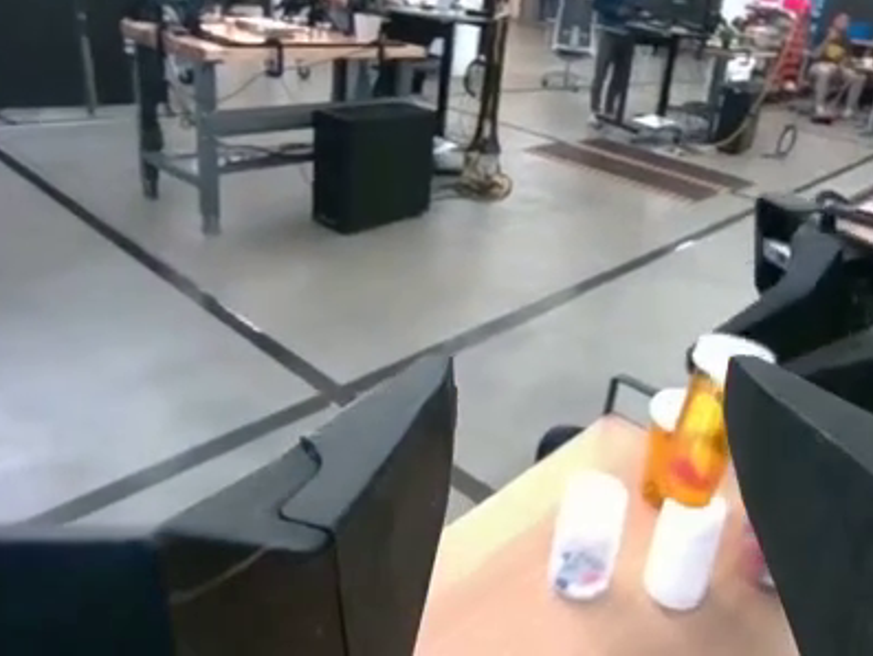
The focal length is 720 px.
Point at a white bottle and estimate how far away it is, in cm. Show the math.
Location: (689, 531)
Edge pixels: (651, 542), (715, 558)
Size in pixels = √((715 − 651)² + (558 − 542)²) = 66 px
Physical size ≈ 3.4 cm
Distance = focal length × physical size ÷ size in pixels = 720 × 3.4 ÷ 66 = 37.1 cm
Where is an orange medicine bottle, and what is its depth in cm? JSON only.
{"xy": [698, 450], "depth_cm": 23.6}
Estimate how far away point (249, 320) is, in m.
2.607
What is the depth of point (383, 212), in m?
3.622
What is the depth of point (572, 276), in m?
3.316
